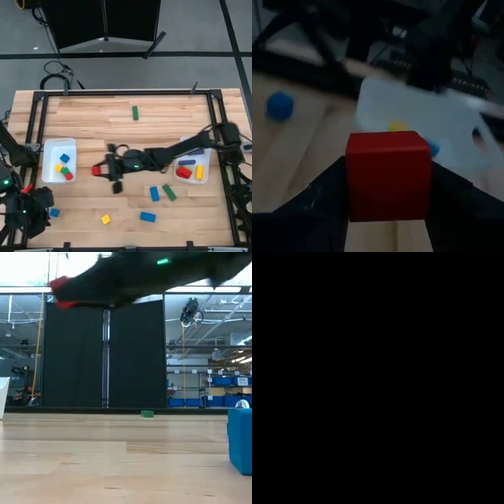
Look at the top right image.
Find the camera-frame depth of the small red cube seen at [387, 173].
8.1 cm
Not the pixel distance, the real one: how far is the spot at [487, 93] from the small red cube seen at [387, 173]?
338.9 cm
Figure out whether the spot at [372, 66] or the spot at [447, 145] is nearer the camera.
the spot at [447, 145]
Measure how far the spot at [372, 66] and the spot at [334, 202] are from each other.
56.4 cm
